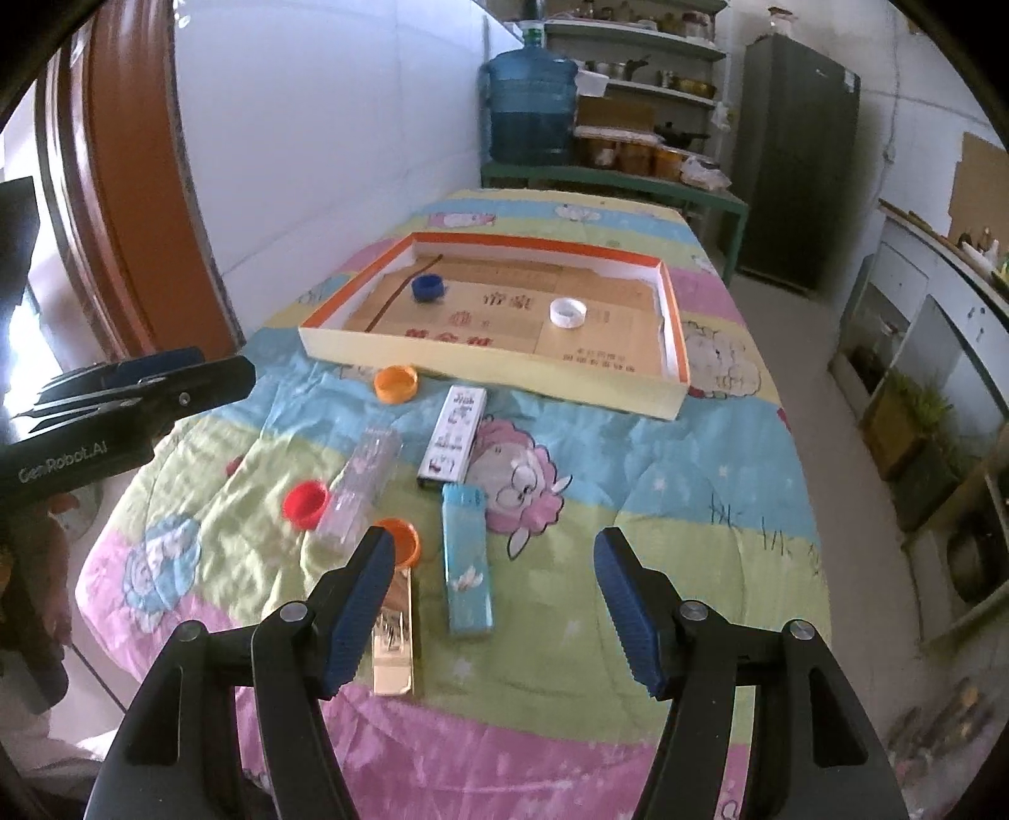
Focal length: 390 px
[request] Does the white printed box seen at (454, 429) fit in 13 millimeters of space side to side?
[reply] No.
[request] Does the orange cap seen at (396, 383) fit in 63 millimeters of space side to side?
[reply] Yes.
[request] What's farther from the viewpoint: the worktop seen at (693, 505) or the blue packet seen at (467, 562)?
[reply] The worktop.
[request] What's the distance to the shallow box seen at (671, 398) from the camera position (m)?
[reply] ~0.235 meters.
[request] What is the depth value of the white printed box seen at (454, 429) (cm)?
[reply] ~23.2 centimeters.
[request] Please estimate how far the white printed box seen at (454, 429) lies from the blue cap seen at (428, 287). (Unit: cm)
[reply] ~19.1 centimeters.
